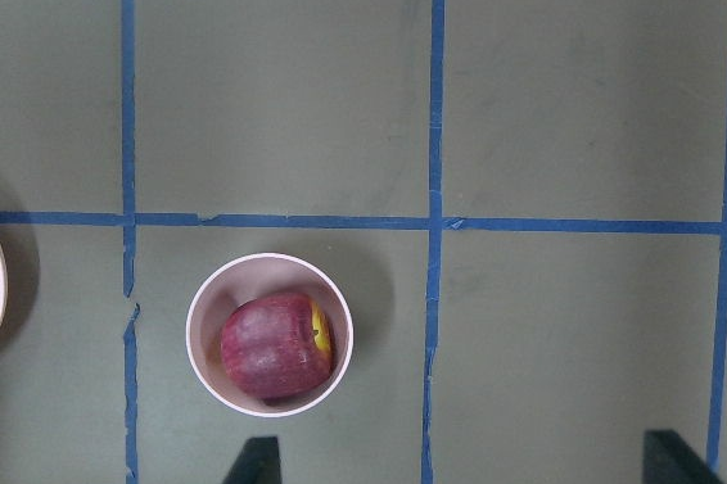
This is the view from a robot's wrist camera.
how much do we shift the wrist sideways to center the fingers on the dark red apple near (275, 343)
Use a full sentence.
Answer:
Compared with the fingertips, the dark red apple near (275, 343) sits off to the side by 4.3in left.
From the tips of the fingers, how far is it to the small pink bowl near (252, 276)? Use a full sentence.
Answer:
The gap from the gripper tips to the small pink bowl near (252, 276) is around 13.2in.
How far does the hand have to reach forward to get level with the dark red apple near (275, 343)? Use a full sentence.
Answer:
Along where the gripper points, the separation between its tips and the dark red apple near (275, 343) is 9.8in.
